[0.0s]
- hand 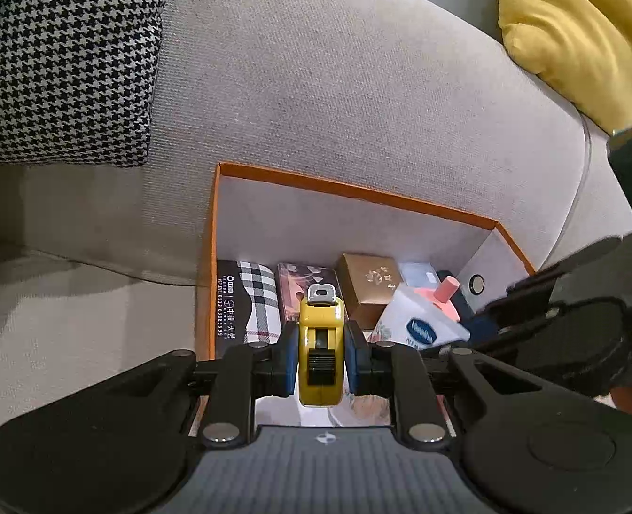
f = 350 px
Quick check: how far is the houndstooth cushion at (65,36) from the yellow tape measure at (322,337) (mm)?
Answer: 202 mm
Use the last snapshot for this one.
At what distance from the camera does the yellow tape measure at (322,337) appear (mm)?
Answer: 142 mm
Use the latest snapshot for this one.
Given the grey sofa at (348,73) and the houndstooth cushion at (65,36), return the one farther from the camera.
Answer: the grey sofa
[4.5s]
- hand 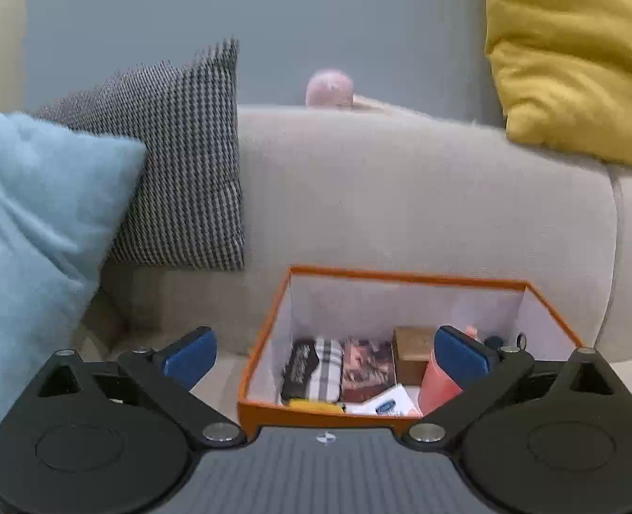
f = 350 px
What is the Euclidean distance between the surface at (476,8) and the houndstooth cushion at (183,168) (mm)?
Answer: 529 mm
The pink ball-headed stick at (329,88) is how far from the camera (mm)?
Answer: 490 mm
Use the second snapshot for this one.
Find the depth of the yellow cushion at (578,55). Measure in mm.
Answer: 344 mm
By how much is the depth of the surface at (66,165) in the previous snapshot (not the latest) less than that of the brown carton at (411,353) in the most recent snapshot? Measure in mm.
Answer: 145 mm
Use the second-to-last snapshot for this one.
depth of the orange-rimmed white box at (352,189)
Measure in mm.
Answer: 280 mm
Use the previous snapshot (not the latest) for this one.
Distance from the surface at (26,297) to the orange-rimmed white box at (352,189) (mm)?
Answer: 298 mm
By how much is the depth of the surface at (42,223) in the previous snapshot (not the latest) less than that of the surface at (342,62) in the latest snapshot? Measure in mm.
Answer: 268 mm
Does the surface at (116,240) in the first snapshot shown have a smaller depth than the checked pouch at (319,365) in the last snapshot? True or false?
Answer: true
